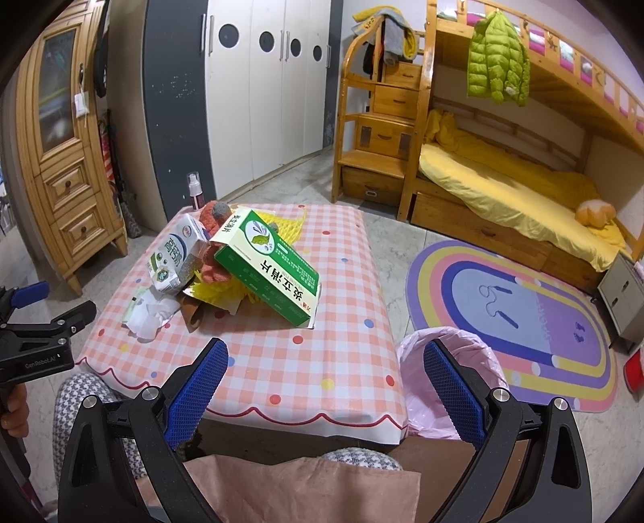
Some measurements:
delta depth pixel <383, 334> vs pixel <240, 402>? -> It's 10 cm farther away.
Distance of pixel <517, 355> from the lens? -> 72 cm.
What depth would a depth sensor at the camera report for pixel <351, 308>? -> I'd say 34 cm.
